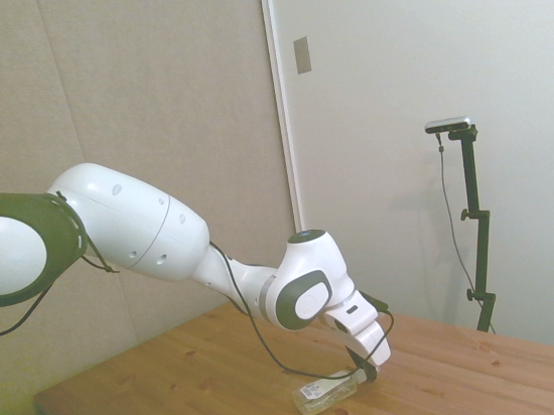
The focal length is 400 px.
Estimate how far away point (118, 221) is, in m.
0.451
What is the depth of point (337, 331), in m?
0.785
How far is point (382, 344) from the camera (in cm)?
69.0
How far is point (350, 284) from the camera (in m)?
0.716
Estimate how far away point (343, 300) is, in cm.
70.3
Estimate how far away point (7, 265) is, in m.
0.345
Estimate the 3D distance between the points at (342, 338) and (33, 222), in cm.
55.6
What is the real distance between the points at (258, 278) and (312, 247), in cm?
11.1
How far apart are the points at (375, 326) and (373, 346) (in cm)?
3.2
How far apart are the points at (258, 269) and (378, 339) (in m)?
0.244
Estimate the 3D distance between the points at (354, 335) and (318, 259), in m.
0.144
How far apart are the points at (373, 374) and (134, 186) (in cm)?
56.4
